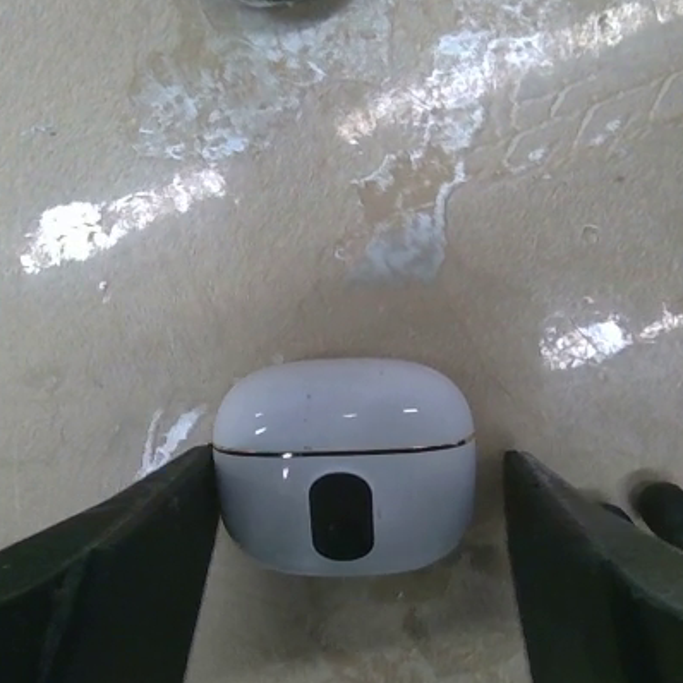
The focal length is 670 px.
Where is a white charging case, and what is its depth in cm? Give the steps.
Position in the image: (345, 457)
Opposite edges: (216, 473), (475, 461)
Apparent size = sqrt((475 - 216)^2 + (473 - 461)^2) = 259 px
Physical size ≈ 5.2 cm
Distance from the camera = focal length * physical size / apparent size = 670 * 5.2 / 259 = 13.5 cm
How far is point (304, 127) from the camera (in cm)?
13.9
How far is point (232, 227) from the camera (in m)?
0.143
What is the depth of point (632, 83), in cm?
13.6
